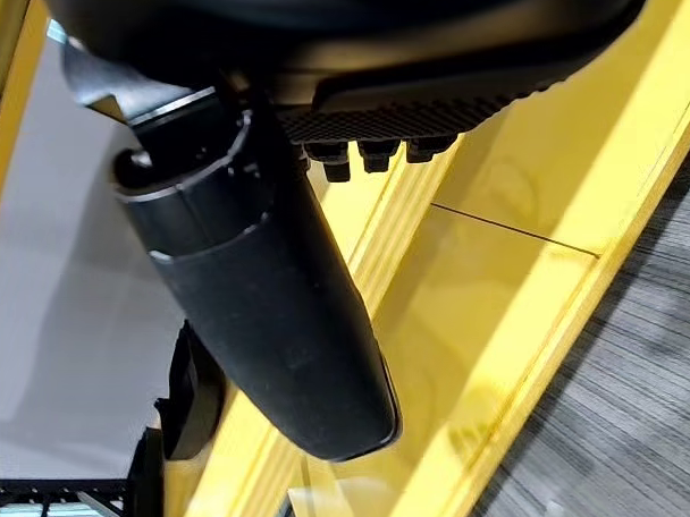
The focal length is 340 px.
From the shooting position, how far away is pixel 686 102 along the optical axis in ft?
1.598

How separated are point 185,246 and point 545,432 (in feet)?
2.648

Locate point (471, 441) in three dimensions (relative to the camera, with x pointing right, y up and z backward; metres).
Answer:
(0.215, -0.311, -0.584)

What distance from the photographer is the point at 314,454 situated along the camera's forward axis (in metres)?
0.093

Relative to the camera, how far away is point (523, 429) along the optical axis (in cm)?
69.8

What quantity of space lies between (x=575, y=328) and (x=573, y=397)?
20.2cm

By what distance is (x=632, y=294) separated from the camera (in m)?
0.626

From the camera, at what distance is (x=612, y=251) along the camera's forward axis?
0.511 meters

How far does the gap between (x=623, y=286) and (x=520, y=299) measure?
0.727 ft

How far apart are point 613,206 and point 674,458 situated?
39.8cm

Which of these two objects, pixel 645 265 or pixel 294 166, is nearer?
pixel 294 166

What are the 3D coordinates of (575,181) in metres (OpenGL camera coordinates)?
(0.385, 0.129, -0.580)

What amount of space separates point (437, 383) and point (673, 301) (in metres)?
0.419

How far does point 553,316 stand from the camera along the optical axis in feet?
1.776

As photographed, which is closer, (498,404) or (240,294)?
(240,294)

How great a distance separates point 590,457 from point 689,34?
0.693 metres

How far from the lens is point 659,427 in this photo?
1.767ft

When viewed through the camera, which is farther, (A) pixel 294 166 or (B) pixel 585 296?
(B) pixel 585 296

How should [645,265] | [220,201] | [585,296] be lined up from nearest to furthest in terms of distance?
[220,201] → [585,296] → [645,265]

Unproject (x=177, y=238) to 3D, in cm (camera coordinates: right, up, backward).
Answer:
(-3.0, 0.4, -6.2)

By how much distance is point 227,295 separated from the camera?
6.9 centimetres

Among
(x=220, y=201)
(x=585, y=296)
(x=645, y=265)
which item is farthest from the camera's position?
(x=645, y=265)

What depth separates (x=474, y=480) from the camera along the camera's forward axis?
1.855 feet
